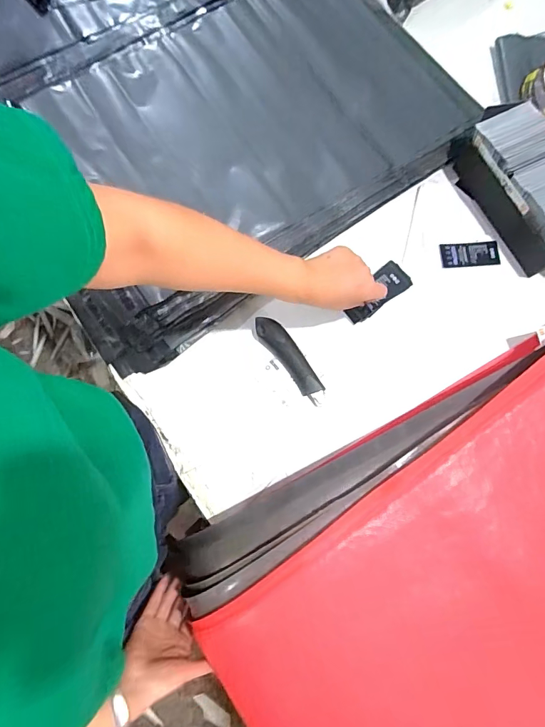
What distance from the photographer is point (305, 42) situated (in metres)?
0.684

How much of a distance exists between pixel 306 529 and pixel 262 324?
269 millimetres

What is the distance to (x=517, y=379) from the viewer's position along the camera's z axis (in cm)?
47.7

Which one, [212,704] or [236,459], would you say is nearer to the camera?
[236,459]

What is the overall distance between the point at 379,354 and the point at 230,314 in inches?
8.68

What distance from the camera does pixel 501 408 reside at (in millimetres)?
471

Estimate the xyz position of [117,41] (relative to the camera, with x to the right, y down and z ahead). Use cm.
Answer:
(-25.8, -53.4, 69.3)

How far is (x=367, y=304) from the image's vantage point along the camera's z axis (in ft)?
1.841

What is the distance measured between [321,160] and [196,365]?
14.11 inches

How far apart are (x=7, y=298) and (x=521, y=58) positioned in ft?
2.829

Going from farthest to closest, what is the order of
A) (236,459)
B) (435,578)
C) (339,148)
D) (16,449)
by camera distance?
(339,148)
(236,459)
(435,578)
(16,449)

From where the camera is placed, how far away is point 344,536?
445mm

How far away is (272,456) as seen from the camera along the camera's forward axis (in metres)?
0.554

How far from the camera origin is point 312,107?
64.7 centimetres

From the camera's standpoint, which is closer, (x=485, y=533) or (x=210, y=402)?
(x=485, y=533)

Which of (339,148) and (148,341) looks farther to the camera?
(339,148)

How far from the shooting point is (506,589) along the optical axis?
430 millimetres

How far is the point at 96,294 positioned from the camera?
23.45 inches

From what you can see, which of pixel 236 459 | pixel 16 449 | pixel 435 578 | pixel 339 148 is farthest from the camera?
pixel 339 148

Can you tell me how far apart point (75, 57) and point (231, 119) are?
11.49 inches

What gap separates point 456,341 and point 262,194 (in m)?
0.360

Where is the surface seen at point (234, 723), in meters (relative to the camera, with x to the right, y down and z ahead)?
(-0.103, 0.975, 1.116)

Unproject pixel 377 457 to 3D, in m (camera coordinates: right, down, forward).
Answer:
(0.125, 0.113, 0.490)
